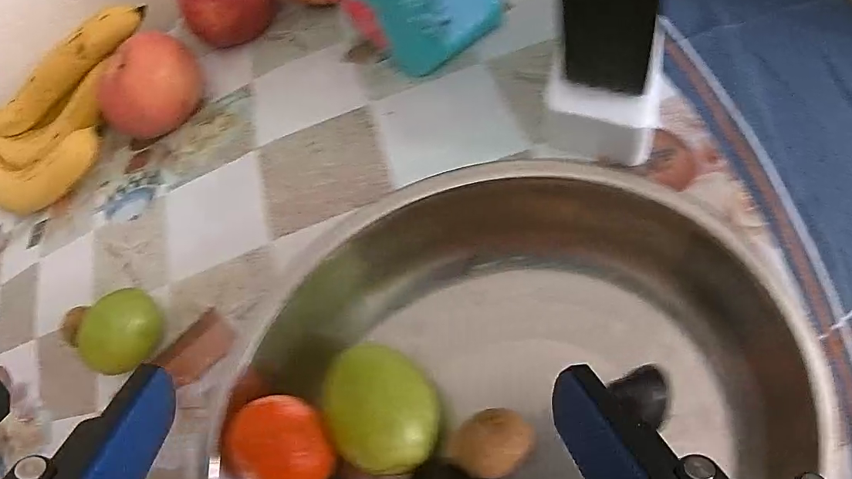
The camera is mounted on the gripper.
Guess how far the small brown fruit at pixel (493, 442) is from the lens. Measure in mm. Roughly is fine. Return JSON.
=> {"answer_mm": 141}
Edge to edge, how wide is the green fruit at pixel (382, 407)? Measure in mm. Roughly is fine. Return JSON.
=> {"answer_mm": 38}
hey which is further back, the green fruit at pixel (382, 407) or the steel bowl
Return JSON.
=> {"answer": "steel bowl"}
